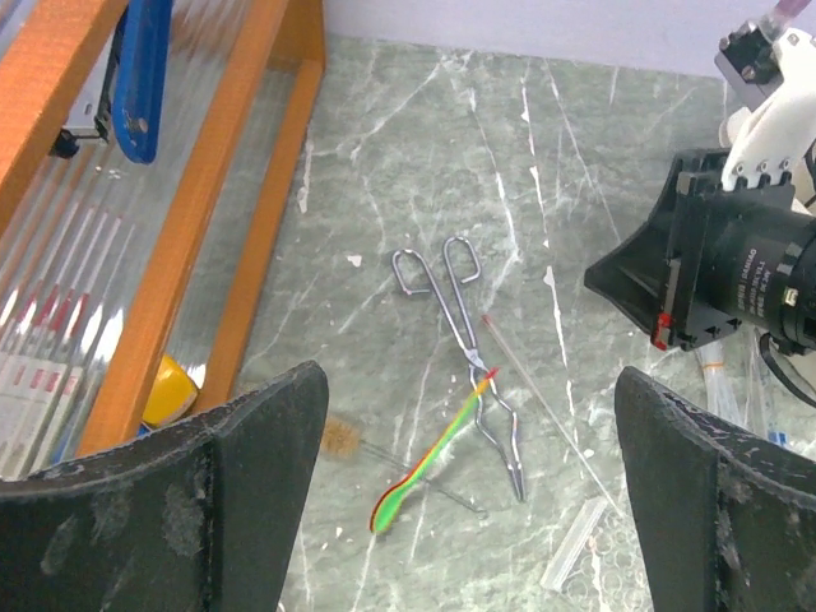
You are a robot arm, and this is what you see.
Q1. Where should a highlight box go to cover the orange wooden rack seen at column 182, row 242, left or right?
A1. left

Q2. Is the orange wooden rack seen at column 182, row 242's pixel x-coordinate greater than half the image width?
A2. no

